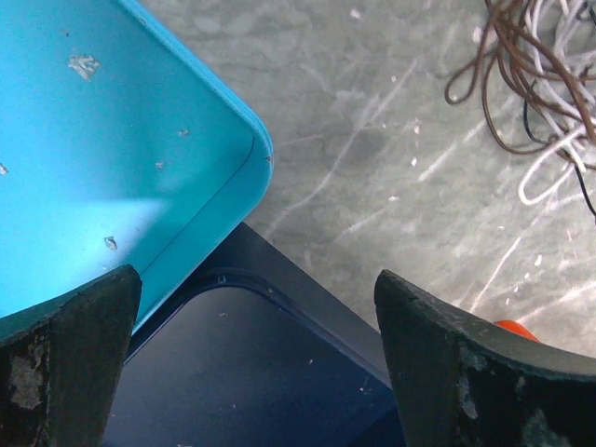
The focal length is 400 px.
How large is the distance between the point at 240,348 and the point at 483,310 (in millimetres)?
151

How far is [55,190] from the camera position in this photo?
0.166 metres

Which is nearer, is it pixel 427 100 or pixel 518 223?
pixel 427 100

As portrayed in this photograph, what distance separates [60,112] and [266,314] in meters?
0.138

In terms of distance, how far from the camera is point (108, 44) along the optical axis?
149 mm

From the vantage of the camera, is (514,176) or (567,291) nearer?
(514,176)

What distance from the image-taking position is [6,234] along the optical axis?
16.9 cm

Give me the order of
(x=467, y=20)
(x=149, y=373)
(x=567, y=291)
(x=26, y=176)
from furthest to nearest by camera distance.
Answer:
(x=567, y=291) → (x=149, y=373) → (x=467, y=20) → (x=26, y=176)

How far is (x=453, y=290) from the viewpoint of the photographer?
244 mm

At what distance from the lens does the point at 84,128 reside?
0.159 metres

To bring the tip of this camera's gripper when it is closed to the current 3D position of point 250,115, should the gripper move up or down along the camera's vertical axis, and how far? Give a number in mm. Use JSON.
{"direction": "up", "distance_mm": 64}

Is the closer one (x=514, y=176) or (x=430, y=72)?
(x=430, y=72)

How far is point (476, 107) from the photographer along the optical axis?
200 millimetres

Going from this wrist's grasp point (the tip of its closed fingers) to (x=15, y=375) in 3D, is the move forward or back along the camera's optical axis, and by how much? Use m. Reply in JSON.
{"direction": "back", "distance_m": 0.076}

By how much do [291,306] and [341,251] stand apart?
67 millimetres

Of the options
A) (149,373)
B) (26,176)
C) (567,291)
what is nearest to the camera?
(26,176)

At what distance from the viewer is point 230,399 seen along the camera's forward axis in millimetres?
237

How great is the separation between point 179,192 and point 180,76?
0.160ft

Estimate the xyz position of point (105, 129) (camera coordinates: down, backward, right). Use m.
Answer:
(-0.038, -0.160, -0.079)

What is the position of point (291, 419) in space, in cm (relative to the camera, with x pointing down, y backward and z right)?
(12.5, -25.4, -0.4)

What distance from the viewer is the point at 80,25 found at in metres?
0.145

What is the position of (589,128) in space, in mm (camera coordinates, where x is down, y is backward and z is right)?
(-49, -218, 152)

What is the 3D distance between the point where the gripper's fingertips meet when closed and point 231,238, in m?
0.038

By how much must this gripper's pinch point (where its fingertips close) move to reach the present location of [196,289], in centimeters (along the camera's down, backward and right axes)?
(0.8, -1.2, -2.5)

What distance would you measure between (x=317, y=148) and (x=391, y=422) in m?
0.192

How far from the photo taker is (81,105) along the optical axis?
0.155 m

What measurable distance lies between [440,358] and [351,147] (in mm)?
122
